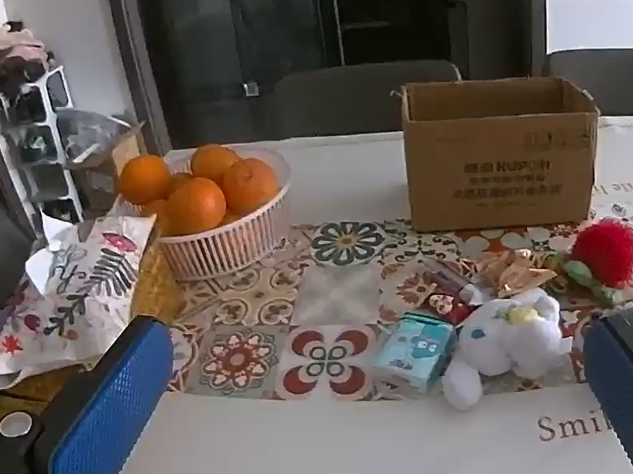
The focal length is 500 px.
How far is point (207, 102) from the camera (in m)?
1.920
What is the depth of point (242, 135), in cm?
198.3
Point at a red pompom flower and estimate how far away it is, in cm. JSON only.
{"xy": [606, 247], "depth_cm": 46.5}
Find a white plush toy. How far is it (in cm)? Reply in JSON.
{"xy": [515, 335], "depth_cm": 39.2}
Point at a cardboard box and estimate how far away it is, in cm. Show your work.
Location: (493, 151)
Endpoints: (405, 158), (596, 148)
Size in pixels = √((596 − 405)² + (158 − 148)²) = 191 px
Physical size ≈ 22.8 cm
Distance = focal length × physical size ÷ size in pixels = 500 × 22.8 ÷ 191 = 59.7 cm
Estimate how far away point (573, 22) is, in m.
1.588
